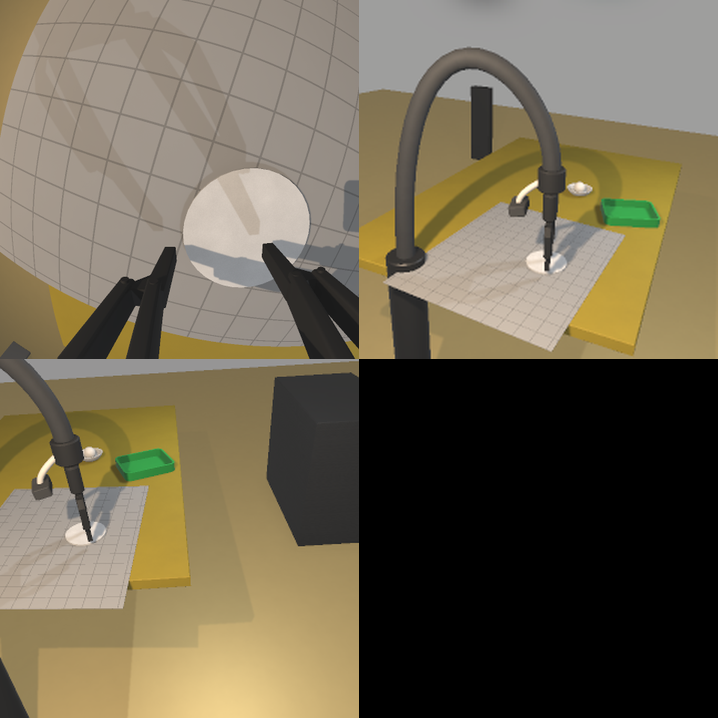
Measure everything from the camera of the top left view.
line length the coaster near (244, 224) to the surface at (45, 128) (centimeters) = 18.2
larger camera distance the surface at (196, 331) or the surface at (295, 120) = surface at (196, 331)
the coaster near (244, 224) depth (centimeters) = 14.6
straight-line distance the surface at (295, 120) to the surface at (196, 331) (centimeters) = 21.1
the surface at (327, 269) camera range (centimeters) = 14.9
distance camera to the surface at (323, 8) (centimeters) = 11.2
